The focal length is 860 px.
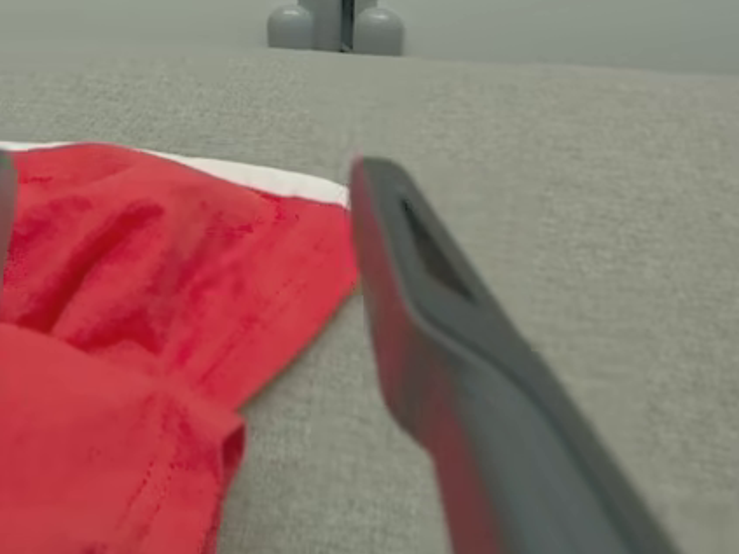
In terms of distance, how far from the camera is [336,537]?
219 mm

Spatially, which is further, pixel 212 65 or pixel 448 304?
pixel 212 65

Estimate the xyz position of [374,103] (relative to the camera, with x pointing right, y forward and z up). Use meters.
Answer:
(0.003, 0.370, 0.075)

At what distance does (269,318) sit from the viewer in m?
0.252

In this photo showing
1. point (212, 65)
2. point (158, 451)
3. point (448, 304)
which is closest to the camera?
point (448, 304)

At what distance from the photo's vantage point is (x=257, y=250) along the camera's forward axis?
26.5 centimetres

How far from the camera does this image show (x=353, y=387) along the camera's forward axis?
0.250 meters

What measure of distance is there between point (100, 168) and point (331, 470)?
0.357 ft

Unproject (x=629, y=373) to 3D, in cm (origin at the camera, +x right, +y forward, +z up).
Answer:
(7.0, 26.2, -2.5)

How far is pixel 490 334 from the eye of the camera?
0.278ft

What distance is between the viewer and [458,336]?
0.277ft

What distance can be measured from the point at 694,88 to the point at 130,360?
0.284m

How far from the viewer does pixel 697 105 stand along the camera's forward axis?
1.253ft

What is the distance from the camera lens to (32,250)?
0.233m

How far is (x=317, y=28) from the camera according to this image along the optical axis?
2.253 feet

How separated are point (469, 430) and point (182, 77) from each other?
1.094ft

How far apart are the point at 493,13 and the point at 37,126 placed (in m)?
0.426

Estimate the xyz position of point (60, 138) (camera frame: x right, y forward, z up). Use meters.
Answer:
(-0.125, 0.332, 0.055)

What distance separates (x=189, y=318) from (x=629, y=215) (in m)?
0.158

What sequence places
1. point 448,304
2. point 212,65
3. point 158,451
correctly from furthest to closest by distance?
point 212,65
point 158,451
point 448,304

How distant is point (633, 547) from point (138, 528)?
0.131 m
